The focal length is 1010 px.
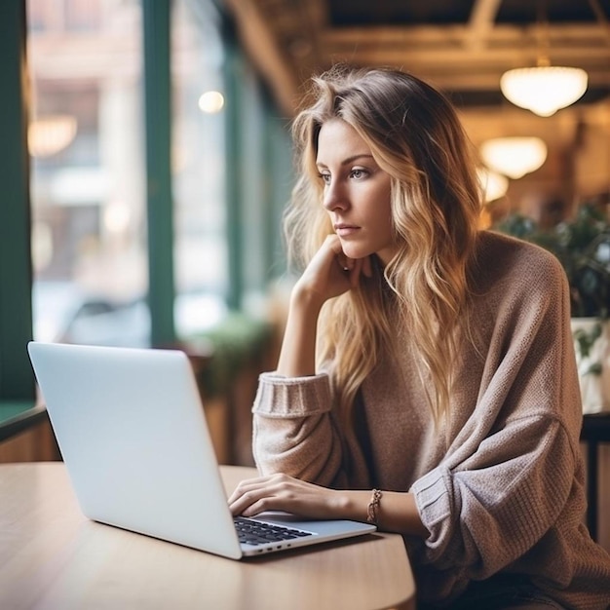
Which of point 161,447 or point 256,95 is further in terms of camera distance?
point 256,95

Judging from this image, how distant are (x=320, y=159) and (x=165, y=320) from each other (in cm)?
310

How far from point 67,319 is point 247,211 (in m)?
3.77

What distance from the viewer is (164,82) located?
4680 mm

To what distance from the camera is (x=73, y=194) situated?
14.4ft

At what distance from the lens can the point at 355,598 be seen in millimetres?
1147

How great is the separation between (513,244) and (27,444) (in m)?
1.46

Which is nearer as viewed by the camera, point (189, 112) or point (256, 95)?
point (189, 112)

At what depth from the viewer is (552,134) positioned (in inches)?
538

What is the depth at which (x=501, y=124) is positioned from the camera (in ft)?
45.2

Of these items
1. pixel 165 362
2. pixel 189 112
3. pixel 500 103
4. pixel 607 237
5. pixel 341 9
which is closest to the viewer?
pixel 165 362

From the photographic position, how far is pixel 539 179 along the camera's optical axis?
14.7 metres

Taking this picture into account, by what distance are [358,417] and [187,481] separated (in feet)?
1.92

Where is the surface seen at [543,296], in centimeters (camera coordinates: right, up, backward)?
(37, 1, -159)

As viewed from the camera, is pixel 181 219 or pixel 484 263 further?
pixel 181 219

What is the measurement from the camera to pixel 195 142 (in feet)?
20.1

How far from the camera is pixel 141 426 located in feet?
4.35

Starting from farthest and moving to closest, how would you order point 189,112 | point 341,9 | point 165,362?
point 341,9 → point 189,112 → point 165,362

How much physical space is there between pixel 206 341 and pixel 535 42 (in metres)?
5.48

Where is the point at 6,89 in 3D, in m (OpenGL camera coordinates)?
(-0.77, 0.55, -2.60)

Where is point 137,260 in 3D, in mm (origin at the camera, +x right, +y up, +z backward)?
(-846, 225, -5121)

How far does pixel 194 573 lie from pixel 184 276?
4649 millimetres

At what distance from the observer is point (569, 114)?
12992mm
